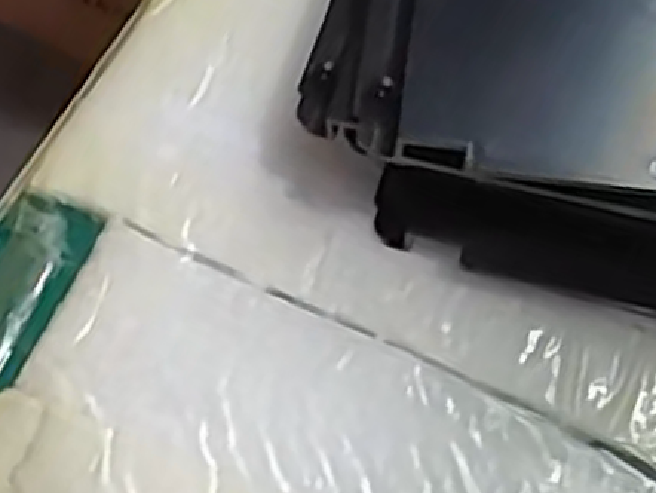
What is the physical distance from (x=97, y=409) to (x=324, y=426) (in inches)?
2.38

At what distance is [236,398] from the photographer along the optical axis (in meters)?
0.289

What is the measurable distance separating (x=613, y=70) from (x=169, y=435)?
0.149 meters

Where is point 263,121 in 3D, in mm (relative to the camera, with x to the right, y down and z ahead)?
(-19, -38, 316)

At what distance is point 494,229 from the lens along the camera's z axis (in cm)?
28.7

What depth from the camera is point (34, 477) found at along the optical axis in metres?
0.281

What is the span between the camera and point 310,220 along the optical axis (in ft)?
1.005

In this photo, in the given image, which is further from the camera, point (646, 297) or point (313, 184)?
point (313, 184)

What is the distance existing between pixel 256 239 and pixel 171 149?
3.9 centimetres

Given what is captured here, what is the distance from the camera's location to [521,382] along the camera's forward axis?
0.285 meters

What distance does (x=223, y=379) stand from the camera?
0.291 meters

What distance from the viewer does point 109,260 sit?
0.307 meters

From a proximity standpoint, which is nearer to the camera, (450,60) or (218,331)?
(450,60)

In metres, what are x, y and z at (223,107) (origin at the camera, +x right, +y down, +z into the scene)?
(-0.032, -0.043, 0.321)

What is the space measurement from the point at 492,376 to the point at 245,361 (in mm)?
67

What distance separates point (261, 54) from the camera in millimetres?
334

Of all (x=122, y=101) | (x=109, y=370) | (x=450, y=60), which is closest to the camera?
(x=450, y=60)

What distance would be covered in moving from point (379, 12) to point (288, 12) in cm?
7.7

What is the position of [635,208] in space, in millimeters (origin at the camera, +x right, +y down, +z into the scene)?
(75, -9, 251)

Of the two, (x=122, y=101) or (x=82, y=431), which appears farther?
(x=122, y=101)

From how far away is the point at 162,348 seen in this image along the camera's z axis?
0.296 meters

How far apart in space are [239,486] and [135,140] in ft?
0.353

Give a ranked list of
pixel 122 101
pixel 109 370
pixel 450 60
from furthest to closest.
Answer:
pixel 122 101 → pixel 109 370 → pixel 450 60
